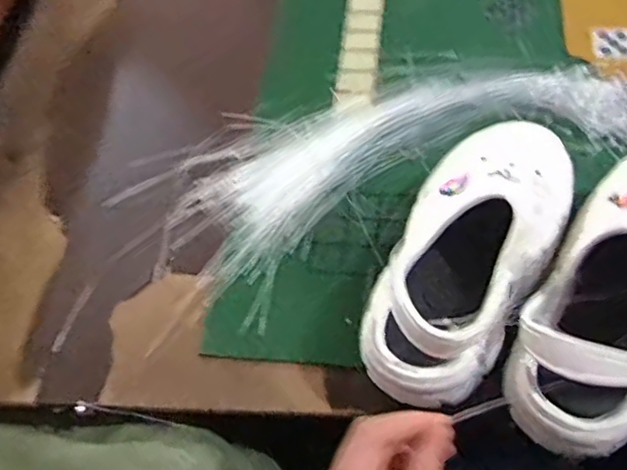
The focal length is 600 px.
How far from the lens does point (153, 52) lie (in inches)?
27.14

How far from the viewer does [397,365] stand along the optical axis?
41.0cm

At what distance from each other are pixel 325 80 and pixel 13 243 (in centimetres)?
34.5

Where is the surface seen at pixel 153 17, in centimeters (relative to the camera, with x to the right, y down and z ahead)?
(-18.8, -25.6, 71.9)

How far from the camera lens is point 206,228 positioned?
0.550 meters

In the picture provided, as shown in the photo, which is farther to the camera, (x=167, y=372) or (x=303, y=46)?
(x=303, y=46)

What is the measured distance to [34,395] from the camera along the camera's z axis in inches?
19.86

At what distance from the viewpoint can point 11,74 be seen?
2.248ft

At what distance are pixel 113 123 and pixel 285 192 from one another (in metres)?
0.207

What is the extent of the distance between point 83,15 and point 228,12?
6.57 inches

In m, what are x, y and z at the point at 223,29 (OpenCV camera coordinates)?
(-0.105, -0.242, 0.714)

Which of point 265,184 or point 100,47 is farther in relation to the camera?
point 100,47

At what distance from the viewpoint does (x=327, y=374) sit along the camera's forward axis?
1.585ft

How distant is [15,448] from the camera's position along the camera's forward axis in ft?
1.700

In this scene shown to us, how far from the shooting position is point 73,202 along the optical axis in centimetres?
59.0

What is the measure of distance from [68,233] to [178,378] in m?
0.186

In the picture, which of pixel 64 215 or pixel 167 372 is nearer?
pixel 167 372

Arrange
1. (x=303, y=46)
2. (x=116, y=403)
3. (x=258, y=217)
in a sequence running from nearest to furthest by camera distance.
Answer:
(x=116, y=403)
(x=258, y=217)
(x=303, y=46)

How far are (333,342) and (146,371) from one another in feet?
0.512

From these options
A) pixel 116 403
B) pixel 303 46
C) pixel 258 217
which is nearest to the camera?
pixel 116 403

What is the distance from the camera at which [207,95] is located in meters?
0.660

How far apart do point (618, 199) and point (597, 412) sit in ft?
0.499

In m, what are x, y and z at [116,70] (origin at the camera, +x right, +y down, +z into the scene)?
(-0.214, -0.180, 0.670)
